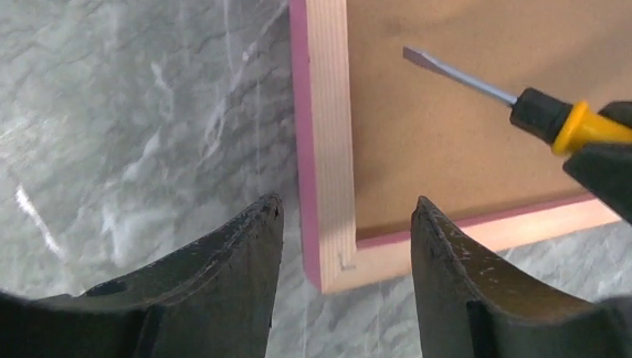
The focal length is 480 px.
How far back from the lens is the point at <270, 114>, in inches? Approximately 7.3 inches.
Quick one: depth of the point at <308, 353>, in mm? Approximately 209 millimeters.
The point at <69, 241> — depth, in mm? Approximately 169 millimeters.
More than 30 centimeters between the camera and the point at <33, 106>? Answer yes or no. No.
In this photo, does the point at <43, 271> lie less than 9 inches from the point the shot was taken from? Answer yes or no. Yes.
